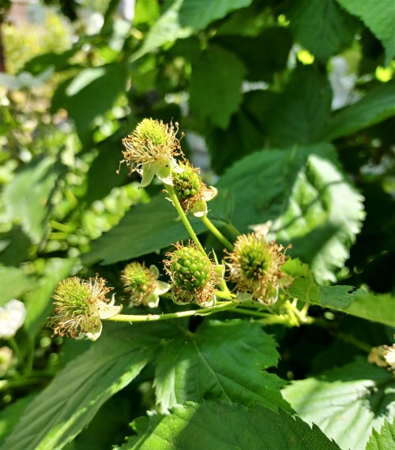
Q: dist the thorny stem @ [184, 217] to the green leaf @ [226, 429] in millimeters? Leave out the unit.
A: 48
Q: Range to point [250, 332] in millimeters? Leave out the unit.
A: 203
Q: Does the thorny stem @ [184, 217] sit beyond the 400 mm mark from the camera? Answer yes or no.
A: No.
Q: Let me know whether point [200, 265] is farther from the camera than 140 mm. Answer yes or no.
A: Yes.
Q: Quick one: depth of the unripe green blackberry @ [192, 275] in millimeters? Leave out the unit.
A: 171
Q: Estimate depth: the green leaf @ [226, 429]. Use millimeters. Leave out the unit.
A: 169
Q: Would point [258, 275] be more than 100 mm from the camera in this shot? Answer yes or no.
A: Yes.
Q: Can you estimate how far the unripe green blackberry @ [192, 275] is from point [87, 316] in millimeters? Leave out the unit.
A: 26
